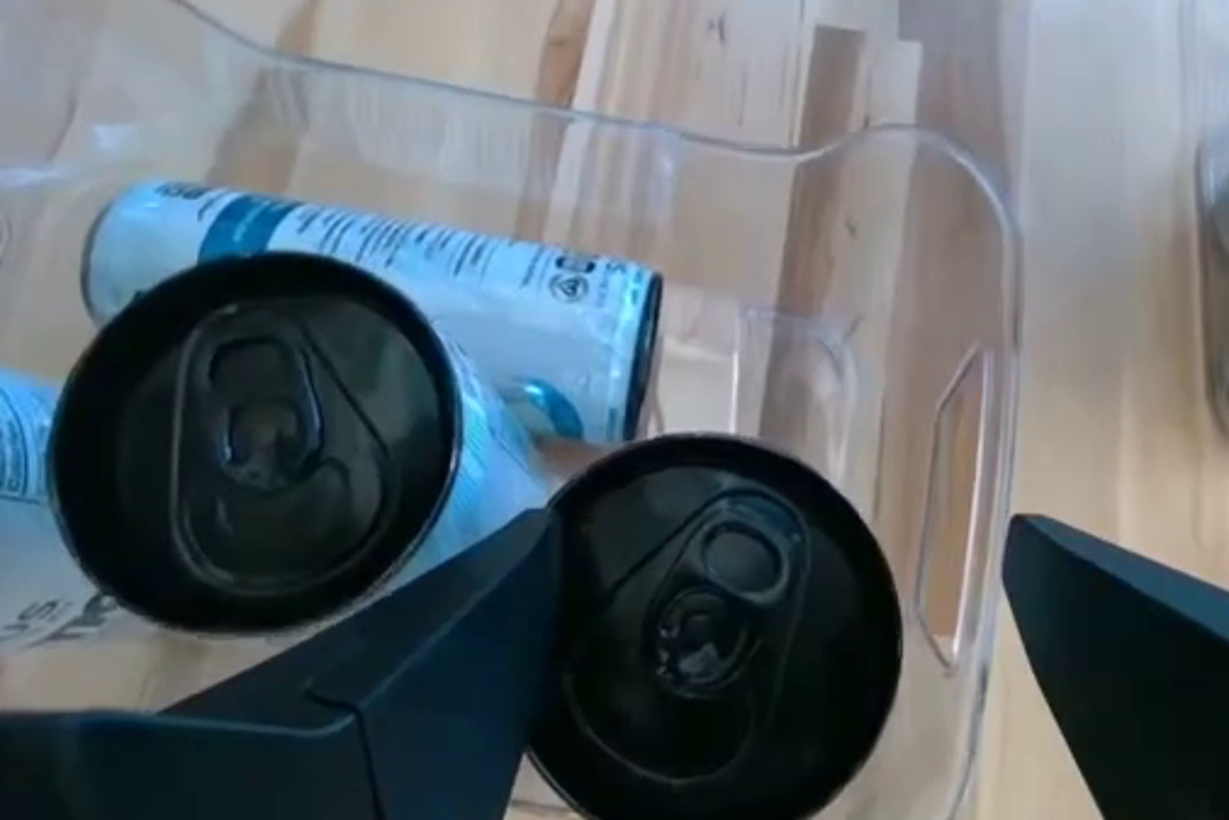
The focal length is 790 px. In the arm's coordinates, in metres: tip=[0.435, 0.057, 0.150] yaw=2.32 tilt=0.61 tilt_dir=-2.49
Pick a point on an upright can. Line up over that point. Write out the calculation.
Upright can: pixel (709, 599)
Where the gripper would land: (794, 546)
Error right in the image ≈ -0.012 m
Error up in the image ≈ -0.008 m
Image right, in the arm's axes = (cos(yaw), sin(yaw)) = (cos(2.32), sin(2.32)) = (-0.681, 0.732)
Image up, in the arm's axes = (-sin(yaw), cos(yaw)) = (-0.732, -0.681)
Move = error right · image right + error up · image up = -0.012 · (-0.681, 0.732) + (-0.008) · (-0.732, -0.681) = (0.014, -0.003) m
Goal = tip + move = (0.435, 0.057) + (0.014, -0.003) = (0.449, 0.054) m
Length of the move = √(0.014² + (-0.003)²) = 0.014 m
Lined up before the move (within 0.02 m)? 0.014 < 0.02, so yes
